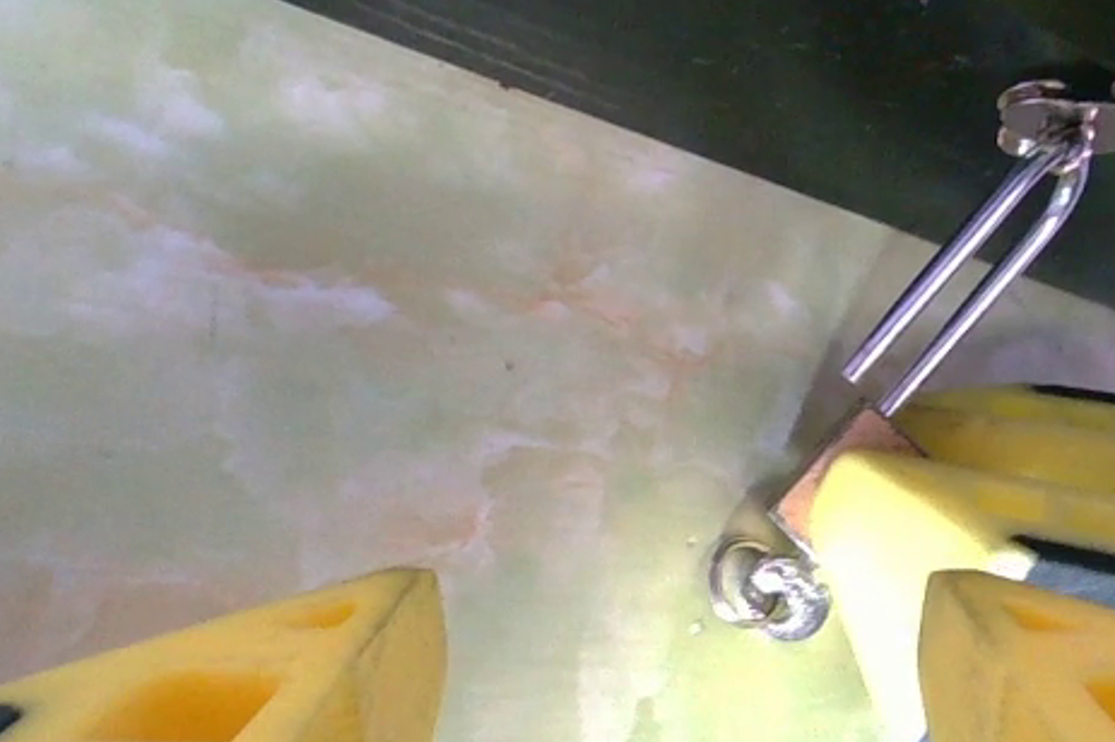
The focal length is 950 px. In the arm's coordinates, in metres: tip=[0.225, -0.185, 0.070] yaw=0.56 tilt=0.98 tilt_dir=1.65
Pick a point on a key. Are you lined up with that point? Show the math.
Key: pixel (771, 596)
Where the gripper would land, going straight down: (466, 558)
Offset right in the picture ≈ 0.056 m
Offset up in the picture ≈ -0.005 m
Picture right, in the arm's axes = (cos(yaw), sin(yaw)) = (cos(0.56), sin(0.56)) = (0.847, 0.531)
Picture up, in the arm's axes = (-sin(yaw), cos(yaw)) = (-0.531, 0.847)
Move = offset right * picture right + offset up * picture up = 0.056 * (0.847, 0.531) + (-0.005) * (-0.531, 0.847) = (0.050, 0.026) m
New position = tip + move = (0.225, -0.185) + (0.050, 0.026) = (0.275, -0.159) m
Length of the move = sqrt(0.050^2 + 0.026^2) = 0.056 m
Lined up (within 0.02 m)? 0.056 >= 0.02, so no
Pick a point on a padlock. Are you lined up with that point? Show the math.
Padlock: pixel (805, 497)
Where the gripper would land, going straight down: (466, 558)
Offset right in the picture ≈ 0.057 m
Offset up in the picture ≈ 0.012 m
Picture right, in the arm's axes = (cos(yaw), sin(yaw)) = (cos(0.56), sin(0.56)) = (0.847, 0.531)
Picture up, in the arm's axes = (-sin(yaw), cos(yaw)) = (-0.531, 0.847)
Move = offset right * picture right + offset up * picture up = 0.057 * (0.847, 0.531) + 0.012 * (-0.531, 0.847) = (0.042, 0.040) m
New position = tip + move = (0.225, -0.185) + (0.042, 0.040) = (0.267, -0.145) m
Length of the move = sqrt(0.042^2 + 0.040^2) = 0.058 m
Lined up (within 0.02 m)? 0.058 >= 0.02, so no
